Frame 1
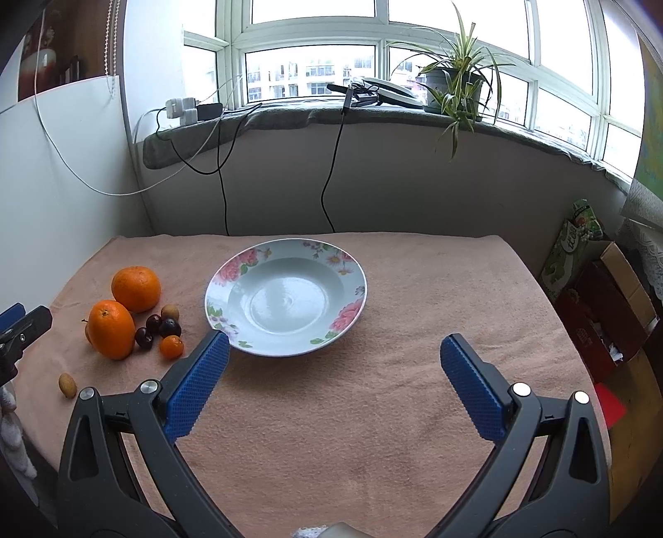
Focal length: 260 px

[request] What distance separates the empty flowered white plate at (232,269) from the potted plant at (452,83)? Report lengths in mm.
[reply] Straight line: 468 millimeters.
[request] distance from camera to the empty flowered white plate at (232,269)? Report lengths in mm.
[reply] Approximately 303 millimeters.
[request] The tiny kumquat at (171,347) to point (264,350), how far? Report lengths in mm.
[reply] It comes to 110 millimeters.
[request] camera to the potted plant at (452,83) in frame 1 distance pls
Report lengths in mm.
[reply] Looks like 333 millimeters.
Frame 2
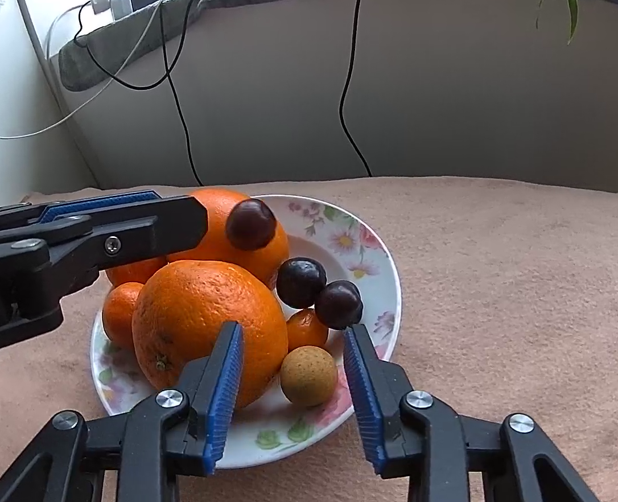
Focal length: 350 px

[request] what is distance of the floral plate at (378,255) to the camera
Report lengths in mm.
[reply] Maybe 190 millimeters.
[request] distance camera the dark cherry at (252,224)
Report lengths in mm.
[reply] Estimated at 164 millimeters.
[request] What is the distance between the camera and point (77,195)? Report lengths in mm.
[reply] Maybe 383 millimeters.
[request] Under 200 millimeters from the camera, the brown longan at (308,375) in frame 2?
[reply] yes
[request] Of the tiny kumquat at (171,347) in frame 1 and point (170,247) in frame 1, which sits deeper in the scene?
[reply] The more distant is point (170,247) in frame 1.
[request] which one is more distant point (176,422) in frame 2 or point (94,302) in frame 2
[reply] That would be point (94,302) in frame 2.
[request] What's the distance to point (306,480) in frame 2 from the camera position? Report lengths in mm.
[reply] I'd say 136 millimeters.
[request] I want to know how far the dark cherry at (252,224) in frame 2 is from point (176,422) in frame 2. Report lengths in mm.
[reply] Estimated: 108 millimeters.
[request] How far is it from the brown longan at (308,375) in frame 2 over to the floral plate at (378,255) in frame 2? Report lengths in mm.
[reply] That's roughly 83 millimeters.
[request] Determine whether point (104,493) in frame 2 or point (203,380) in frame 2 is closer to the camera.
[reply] point (203,380) in frame 2
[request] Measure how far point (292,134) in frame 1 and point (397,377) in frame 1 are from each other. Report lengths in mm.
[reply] roughly 444 millimeters
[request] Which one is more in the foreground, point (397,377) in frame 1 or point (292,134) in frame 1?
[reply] point (397,377) in frame 1
